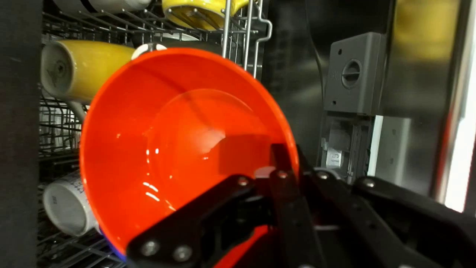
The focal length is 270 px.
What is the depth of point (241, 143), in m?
0.190
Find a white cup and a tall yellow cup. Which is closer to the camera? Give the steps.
White cup: at (66, 208), depth ≈ 35.5 cm
Tall yellow cup: at (97, 68), depth ≈ 31.3 cm
Compare the depths: 31.3 < 35.5
Answer: tall yellow cup
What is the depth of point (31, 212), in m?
0.184
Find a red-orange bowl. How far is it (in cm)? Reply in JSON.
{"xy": [178, 112], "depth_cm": 20.0}
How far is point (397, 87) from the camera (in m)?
0.301
